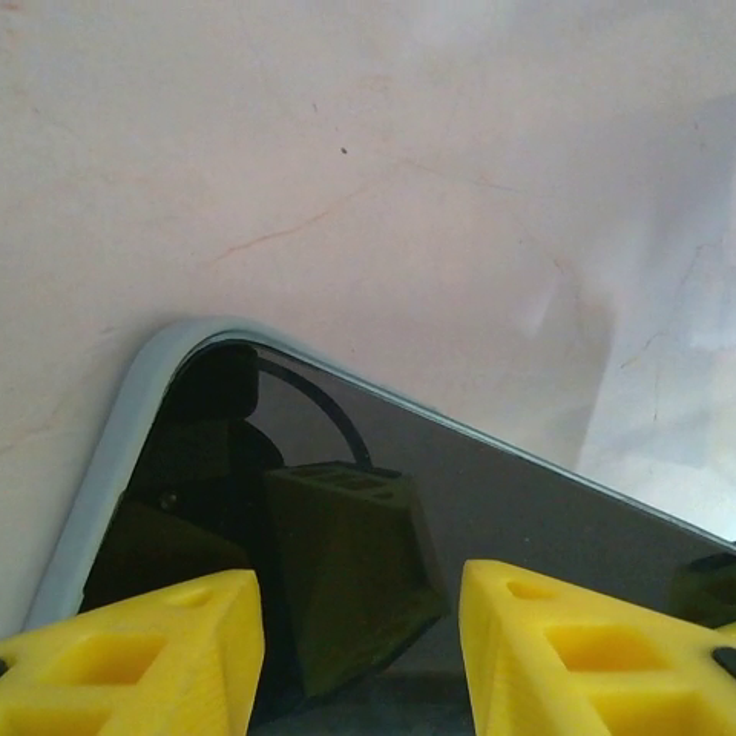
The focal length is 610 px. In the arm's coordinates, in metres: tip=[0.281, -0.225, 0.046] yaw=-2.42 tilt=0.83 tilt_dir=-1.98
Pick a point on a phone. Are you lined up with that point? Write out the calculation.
Phone: at (246, 453)
Where the gripper would land if lowered vertically: (323, 574)
Offset right in the image ≈ -0.008 m
Offset up in the image ≈ 0.020 m
Image right, in the arm's axes = (cos(yaw), sin(yaw)) = (cos(-2.42), sin(-2.42)) = (-0.751, -0.661)
Image up, in the arm's axes = (-sin(yaw), cos(yaw)) = (0.661, -0.751)
Move = offset right × image right + offset up × image up = -0.008 × (-0.751, -0.661) + 0.020 × (0.661, -0.751) = (0.019, -0.010) m
Target = tip + move = (0.281, -0.225) + (0.019, -0.010) = (0.300, -0.235) m
Distance to move = √(0.019² + (-0.010)²) = 0.021 m
Lined up (within 0.02 m)? 0.021 ≥ 0.02, so no
